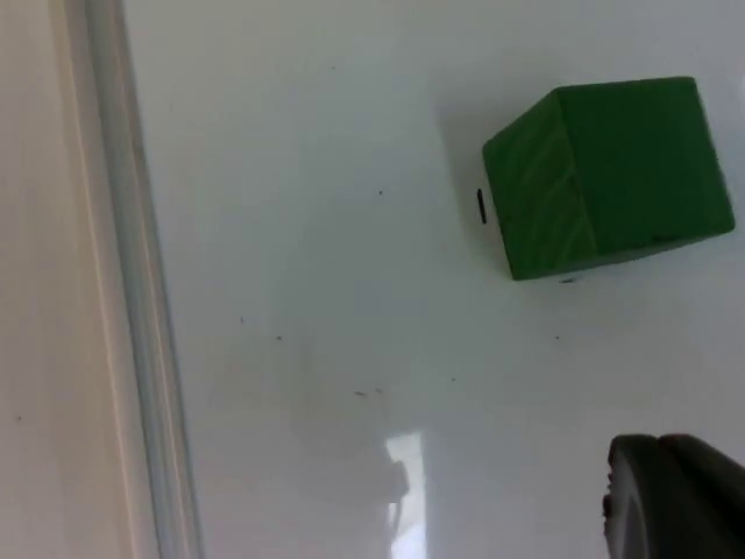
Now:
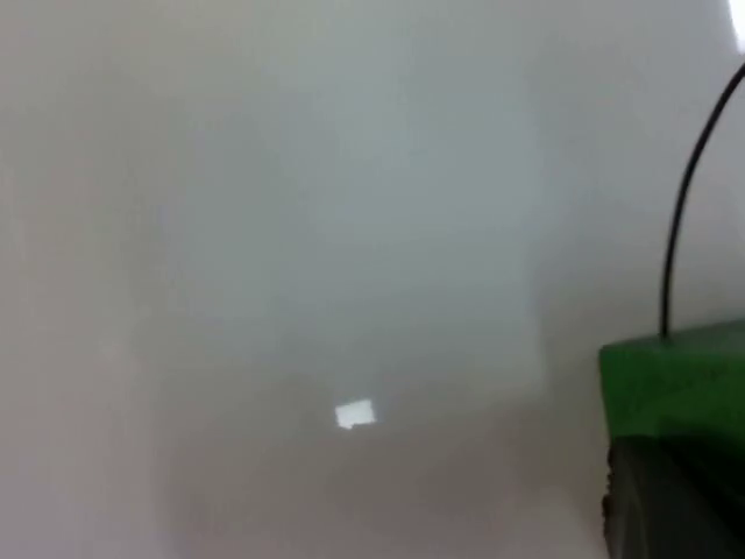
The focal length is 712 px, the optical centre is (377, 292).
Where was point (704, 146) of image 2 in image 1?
out of view
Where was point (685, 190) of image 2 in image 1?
out of view
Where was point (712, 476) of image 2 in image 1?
on the gripper
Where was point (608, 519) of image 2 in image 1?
on the gripper
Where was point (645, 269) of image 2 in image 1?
out of view
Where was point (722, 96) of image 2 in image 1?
out of view
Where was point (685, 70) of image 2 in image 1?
out of view
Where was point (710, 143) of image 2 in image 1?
out of view
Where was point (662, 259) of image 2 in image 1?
out of view
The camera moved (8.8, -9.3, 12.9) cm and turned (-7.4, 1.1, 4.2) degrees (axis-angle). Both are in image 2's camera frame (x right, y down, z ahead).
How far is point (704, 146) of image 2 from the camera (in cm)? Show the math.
Match in image 1: out of view, so can't triangulate
Depth ~ 16.2 cm
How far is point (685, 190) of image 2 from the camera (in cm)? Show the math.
Match in image 1: out of view, so can't triangulate
Depth ~ 15.8 cm
